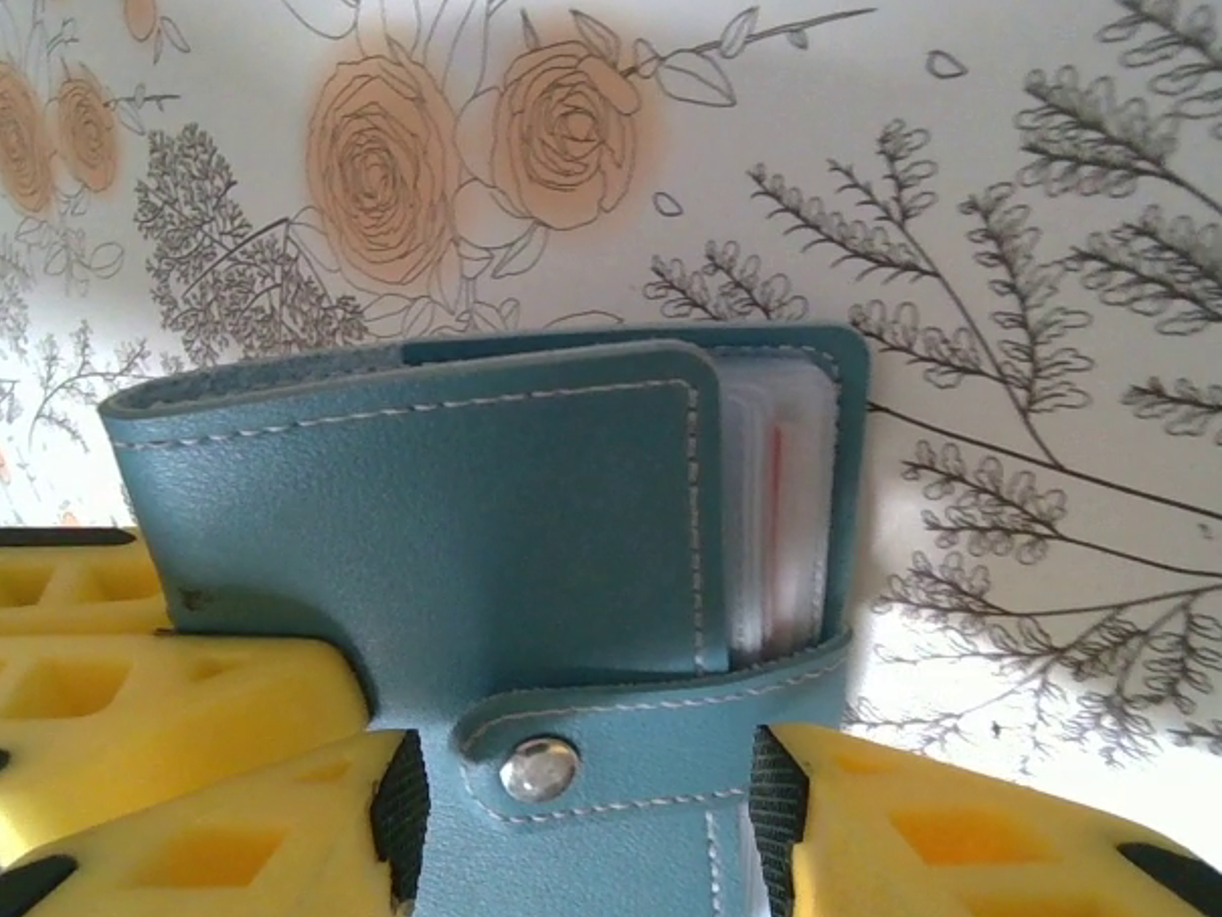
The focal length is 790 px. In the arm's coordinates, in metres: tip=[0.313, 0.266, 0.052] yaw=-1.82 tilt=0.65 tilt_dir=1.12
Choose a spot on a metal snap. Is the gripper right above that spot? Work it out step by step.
Metal snap: pixel (539, 770)
Going straight down, the gripper lands at: (602, 751)
Offset right in the image ≈ -0.007 m
Offset up in the image ≈ -0.002 m
Image right, in the arm's axes = (cos(yaw), sin(yaw)) = (cos(-1.82), sin(-1.82)) = (-0.247, -0.969)
Image up, in the arm's axes = (-sin(yaw), cos(yaw)) = (0.969, -0.247)
Move = offset right × image right + offset up × image up = -0.007 × (-0.247, -0.969) + (-0.002) × (0.969, -0.247) = (0.000, 0.007) m
New position = tip + move = (0.313, 0.266) + (0.000, 0.007) = (0.313, 0.273) m
Length of the move = √(0.000² + 0.007²) = 0.007 m
Lined up (within 0.02 m)? 0.007 < 0.02, so yes
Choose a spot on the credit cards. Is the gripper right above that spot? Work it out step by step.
Credit cards: pixel (777, 507)
Going straight down, the gripper lands at: (602, 751)
Offset right in the image ≈ 0.012 m
Offset up in the image ≈ 0.029 m
Image right, in the arm's axes = (cos(yaw), sin(yaw)) = (cos(-1.82), sin(-1.82)) = (-0.247, -0.969)
Image up, in the arm's axes = (-sin(yaw), cos(yaw)) = (0.969, -0.247)
Move = offset right × image right + offset up × image up = 0.012 × (-0.247, -0.969) + 0.029 × (0.969, -0.247) = (0.025, -0.019) m
New position = tip + move = (0.313, 0.266) + (0.025, -0.019) = (0.338, 0.247) m
Length of the move = √(0.025² + (-0.019)²) = 0.031 m
Lined up (within 0.02 m)? 0.031 ≥ 0.02, so no
